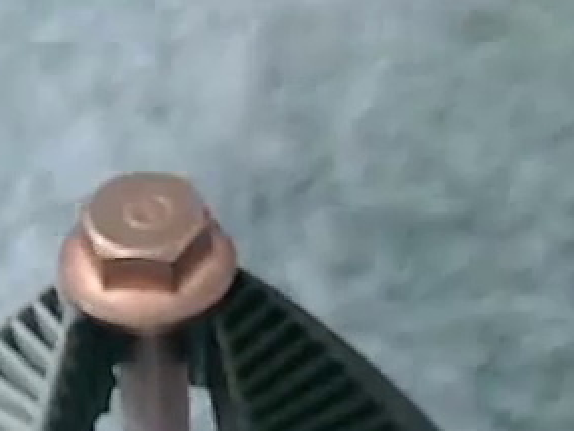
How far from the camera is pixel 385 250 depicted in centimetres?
18.5

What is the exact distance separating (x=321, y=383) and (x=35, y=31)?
0.382 feet

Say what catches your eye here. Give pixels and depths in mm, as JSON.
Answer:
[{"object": "copper bolt", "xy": [150, 258], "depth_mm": 104}]

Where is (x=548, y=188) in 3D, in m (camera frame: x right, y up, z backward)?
(0.053, 0.006, -0.188)

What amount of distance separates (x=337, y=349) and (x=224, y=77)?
0.307ft

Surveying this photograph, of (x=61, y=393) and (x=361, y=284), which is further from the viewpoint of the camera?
(x=361, y=284)

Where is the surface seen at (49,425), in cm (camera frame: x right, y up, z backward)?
(-2.5, -2.2, -9.3)

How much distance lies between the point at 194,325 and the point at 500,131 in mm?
100

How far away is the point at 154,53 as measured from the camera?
18.7 cm

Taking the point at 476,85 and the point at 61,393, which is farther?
the point at 476,85

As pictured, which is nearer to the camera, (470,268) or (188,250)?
(188,250)

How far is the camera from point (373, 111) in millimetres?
188

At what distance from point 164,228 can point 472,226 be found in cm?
9.6

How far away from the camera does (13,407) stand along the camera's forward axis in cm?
9.5

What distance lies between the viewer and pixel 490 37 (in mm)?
191

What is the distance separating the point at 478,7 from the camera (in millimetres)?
191

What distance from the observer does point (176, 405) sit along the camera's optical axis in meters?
0.12

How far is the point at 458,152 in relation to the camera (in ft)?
0.62
